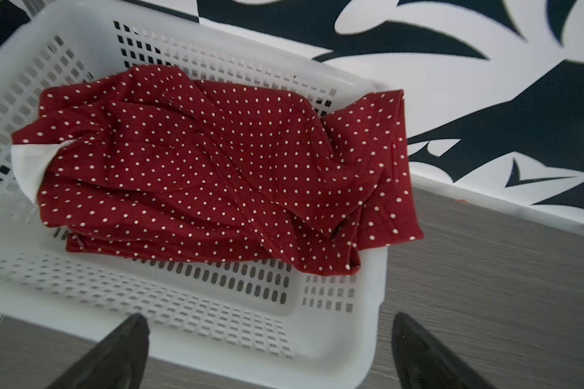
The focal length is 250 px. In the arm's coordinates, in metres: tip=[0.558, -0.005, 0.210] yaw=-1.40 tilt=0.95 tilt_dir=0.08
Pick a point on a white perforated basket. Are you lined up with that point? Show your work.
White perforated basket: pixel (255, 322)
Where the gripper would land if it went straight down: (243, 328)
Error right in the image ≈ 0.012 m
Error up in the image ≈ 0.004 m
Image right, in the arm's axes = (cos(yaw), sin(yaw)) = (cos(-1.40), sin(-1.40)) = (0.170, -0.985)
Image up, in the arm's axes = (-sin(yaw), cos(yaw)) = (0.985, 0.170)
Move = error right × image right + error up × image up = 0.012 × (0.170, -0.985) + 0.004 × (0.985, 0.170) = (0.006, -0.011) m
New position = tip + move = (0.558, -0.005) + (0.006, -0.011) = (0.564, -0.016) m
Distance to move = √(0.006² + (-0.011)²) = 0.013 m
Lined up (within 0.02 m)? 0.013 < 0.02, so yes
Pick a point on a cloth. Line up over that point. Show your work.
Cloth: pixel (200, 170)
Where the gripper would land if it went straight down: (243, 328)
Error right in the image ≈ -0.052 m
Error up in the image ≈ 0.150 m
Image right, in the arm's axes = (cos(yaw), sin(yaw)) = (cos(-1.40), sin(-1.40)) = (0.170, -0.985)
Image up, in the arm's axes = (-sin(yaw), cos(yaw)) = (0.985, 0.170)
Move = error right × image right + error up × image up = -0.052 × (0.170, -0.985) + 0.150 × (0.985, 0.170) = (0.139, 0.077) m
New position = tip + move = (0.558, -0.005) + (0.139, 0.077) = (0.697, 0.072) m
Distance to move = √(0.139² + 0.077²) = 0.159 m
Lined up before moving (within 0.02 m)? 0.159 ≥ 0.02, so no
